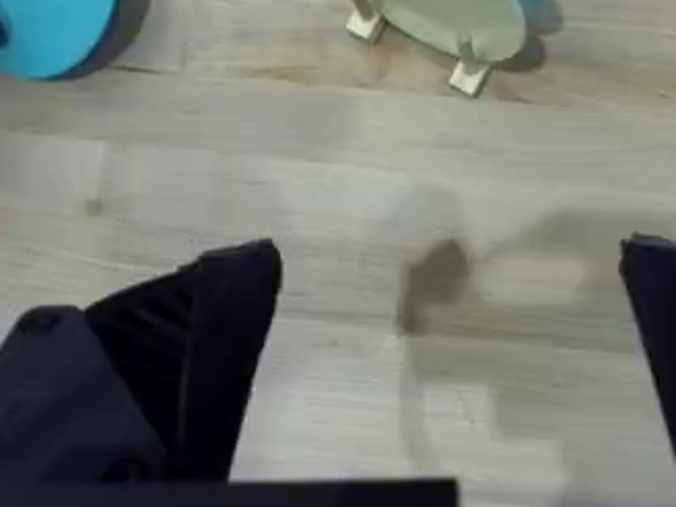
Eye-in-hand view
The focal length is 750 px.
Estimate the distance from the camera to pixel column 666, row 42. In cm, please. Number only.
Answer:
40.6
Estimate the distance from the camera to pixel column 200, row 233. In cm, please. Number only.
Answer:
45.6
Estimate the distance from the camera to pixel column 598, row 351. In cm, please. Number only.
Answer:
41.0
Estimate the distance from the camera to pixel column 83, row 52. In cm, please. Number only.
Answer:
44.2
